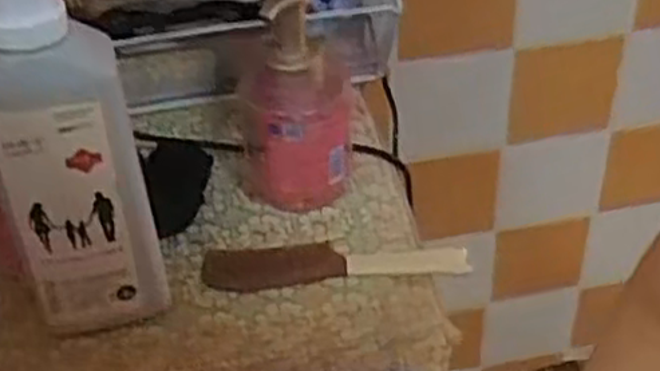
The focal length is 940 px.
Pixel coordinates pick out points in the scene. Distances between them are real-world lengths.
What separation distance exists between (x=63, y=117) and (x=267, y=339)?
0.215m

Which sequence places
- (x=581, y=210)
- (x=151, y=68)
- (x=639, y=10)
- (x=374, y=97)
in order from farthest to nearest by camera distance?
1. (x=581, y=210)
2. (x=639, y=10)
3. (x=374, y=97)
4. (x=151, y=68)

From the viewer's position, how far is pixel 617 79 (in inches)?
49.61

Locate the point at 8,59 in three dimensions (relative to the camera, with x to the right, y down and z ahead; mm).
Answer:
(-181, -70, 535)

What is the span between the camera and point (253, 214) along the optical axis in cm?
77.4

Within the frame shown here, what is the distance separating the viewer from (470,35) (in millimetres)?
1169

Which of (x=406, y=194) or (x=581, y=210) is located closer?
(x=406, y=194)

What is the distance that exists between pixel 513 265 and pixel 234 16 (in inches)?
29.79

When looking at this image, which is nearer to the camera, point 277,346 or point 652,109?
point 277,346

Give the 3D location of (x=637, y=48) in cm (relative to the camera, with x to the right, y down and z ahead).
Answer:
(39.8, -17.6, 123.0)

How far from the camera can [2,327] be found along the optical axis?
67.9 centimetres

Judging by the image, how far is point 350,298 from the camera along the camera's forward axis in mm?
696

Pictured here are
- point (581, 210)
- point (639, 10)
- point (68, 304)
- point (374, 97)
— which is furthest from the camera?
point (581, 210)

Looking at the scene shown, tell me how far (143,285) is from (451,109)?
68.7 cm

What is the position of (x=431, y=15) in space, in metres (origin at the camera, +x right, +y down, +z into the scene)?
(0.118, -0.196, 1.101)

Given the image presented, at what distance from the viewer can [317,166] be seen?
753 mm

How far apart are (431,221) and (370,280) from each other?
0.686 meters

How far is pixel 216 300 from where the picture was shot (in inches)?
27.45

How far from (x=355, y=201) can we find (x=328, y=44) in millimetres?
223

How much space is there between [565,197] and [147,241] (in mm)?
899

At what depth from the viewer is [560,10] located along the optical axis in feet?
3.879

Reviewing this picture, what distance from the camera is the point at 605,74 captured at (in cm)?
129.4

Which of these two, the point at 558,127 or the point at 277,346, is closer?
the point at 277,346
